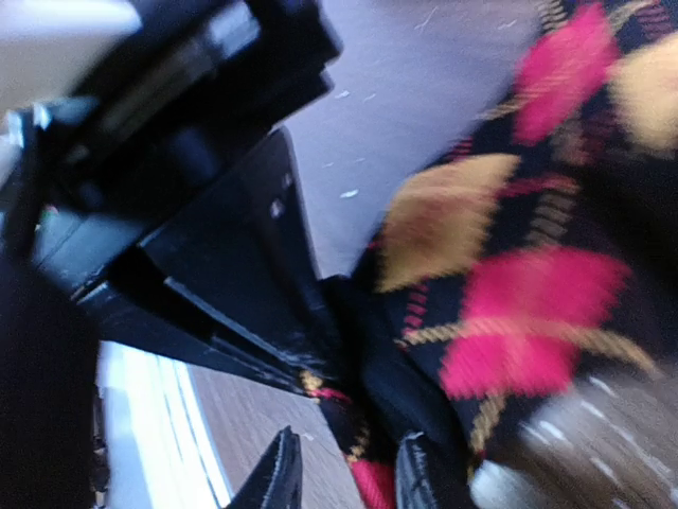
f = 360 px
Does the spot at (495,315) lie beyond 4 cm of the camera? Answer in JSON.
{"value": true}

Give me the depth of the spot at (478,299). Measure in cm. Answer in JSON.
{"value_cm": 9.2}

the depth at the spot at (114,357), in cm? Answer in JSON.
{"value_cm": 35.4}

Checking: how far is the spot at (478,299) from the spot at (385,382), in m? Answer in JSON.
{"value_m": 0.038}

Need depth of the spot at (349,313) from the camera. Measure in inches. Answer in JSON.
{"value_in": 4.7}

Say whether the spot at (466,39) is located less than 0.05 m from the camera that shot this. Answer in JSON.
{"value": false}

